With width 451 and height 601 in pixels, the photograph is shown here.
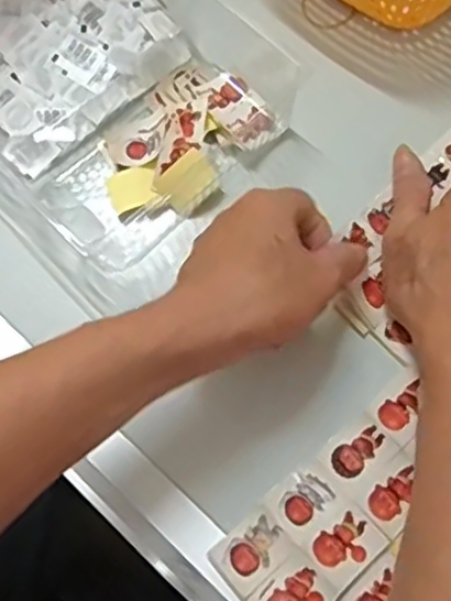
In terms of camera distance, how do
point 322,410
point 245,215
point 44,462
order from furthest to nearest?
point 322,410
point 245,215
point 44,462

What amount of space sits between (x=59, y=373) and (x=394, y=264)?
0.698 feet

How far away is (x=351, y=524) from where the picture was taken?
1.332ft

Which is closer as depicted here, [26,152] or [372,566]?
[372,566]

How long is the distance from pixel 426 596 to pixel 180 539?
151mm

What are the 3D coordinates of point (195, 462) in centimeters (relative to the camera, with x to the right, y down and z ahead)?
(-1.8, 9.5, 44.0)

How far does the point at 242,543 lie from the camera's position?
1.339 ft

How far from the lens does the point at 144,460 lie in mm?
445

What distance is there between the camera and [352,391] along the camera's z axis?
1.421ft

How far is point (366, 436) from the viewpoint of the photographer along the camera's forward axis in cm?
42.0

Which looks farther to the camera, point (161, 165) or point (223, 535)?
point (161, 165)

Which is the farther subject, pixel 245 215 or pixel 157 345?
pixel 245 215

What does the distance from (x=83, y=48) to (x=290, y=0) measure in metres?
0.167

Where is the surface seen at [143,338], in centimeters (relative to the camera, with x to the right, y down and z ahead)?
(-3.6, 1.6, 32.4)

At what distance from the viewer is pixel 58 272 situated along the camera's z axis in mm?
483

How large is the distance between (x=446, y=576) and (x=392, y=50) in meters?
0.371

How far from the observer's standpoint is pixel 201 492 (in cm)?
42.9

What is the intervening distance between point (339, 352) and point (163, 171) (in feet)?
0.543

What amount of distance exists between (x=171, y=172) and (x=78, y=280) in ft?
0.312

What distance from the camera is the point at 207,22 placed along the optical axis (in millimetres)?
516

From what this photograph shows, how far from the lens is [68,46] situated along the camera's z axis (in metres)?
0.506

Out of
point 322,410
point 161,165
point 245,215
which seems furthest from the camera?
point 161,165

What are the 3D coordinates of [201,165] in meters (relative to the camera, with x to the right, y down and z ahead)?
(-0.016, -0.091, 0.477)
